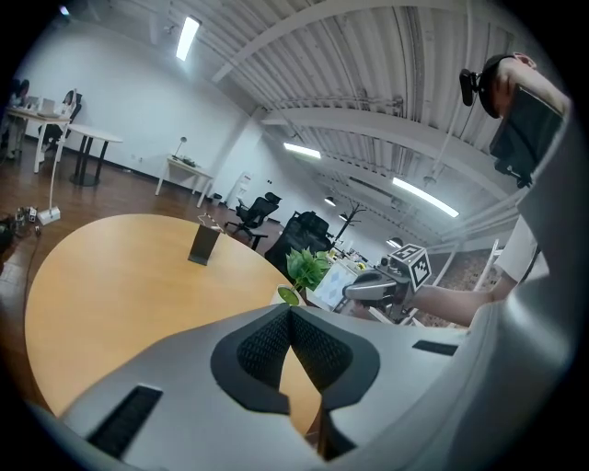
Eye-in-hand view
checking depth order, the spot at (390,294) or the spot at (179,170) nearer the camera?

spot at (390,294)

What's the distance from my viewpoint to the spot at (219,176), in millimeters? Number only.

3386

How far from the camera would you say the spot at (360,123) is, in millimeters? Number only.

1671

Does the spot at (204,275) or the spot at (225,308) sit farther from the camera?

spot at (204,275)

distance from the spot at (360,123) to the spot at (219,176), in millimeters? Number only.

3450

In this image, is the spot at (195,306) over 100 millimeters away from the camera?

Yes

